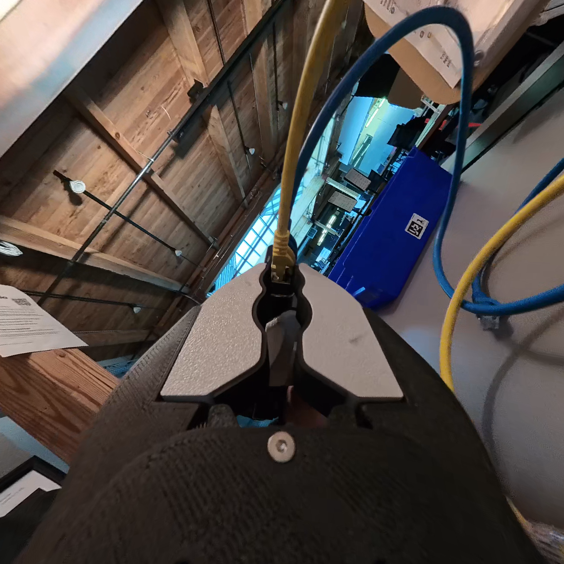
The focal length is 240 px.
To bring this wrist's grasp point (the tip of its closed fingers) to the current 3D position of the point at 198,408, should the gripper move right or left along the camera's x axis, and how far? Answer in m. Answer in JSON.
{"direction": "left", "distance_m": 0.022}

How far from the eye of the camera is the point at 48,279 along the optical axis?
276.4 centimetres

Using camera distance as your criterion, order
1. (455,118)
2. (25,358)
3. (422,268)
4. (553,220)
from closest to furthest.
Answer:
(553,220), (422,268), (25,358), (455,118)

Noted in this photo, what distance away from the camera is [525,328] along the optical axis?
0.491 ft

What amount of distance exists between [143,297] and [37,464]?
4503mm

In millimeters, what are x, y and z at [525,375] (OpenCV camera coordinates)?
(137, 52, 133)

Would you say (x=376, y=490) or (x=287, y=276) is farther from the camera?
(x=287, y=276)

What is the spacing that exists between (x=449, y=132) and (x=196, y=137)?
3.31 metres

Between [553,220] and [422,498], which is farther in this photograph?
[553,220]

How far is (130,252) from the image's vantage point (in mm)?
3665

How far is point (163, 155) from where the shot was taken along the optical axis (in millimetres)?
3211

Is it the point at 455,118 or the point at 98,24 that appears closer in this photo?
the point at 98,24

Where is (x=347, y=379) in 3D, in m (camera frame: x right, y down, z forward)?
(0.019, 0.028, 0.068)

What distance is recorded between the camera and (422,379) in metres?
0.07

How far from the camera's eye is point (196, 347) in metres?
0.08

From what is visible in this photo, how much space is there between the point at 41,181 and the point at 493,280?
10.747 ft

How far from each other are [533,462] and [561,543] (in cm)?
2.8

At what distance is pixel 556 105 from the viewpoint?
0.894ft

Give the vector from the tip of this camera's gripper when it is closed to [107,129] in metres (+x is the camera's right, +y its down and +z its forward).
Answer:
(-1.607, -1.403, 2.040)

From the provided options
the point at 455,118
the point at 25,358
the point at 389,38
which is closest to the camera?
the point at 389,38

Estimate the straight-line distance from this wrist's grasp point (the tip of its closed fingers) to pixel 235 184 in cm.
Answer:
529.3

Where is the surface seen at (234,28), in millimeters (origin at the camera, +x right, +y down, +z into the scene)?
(-623, -3309, 3091)

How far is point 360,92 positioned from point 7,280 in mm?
3672

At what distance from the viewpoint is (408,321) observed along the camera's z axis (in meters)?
0.30

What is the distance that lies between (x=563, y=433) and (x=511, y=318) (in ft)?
0.26

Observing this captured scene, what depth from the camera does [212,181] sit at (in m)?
4.51

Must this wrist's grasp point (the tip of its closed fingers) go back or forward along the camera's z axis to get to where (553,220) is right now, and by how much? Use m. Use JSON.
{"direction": "forward", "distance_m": 0.034}
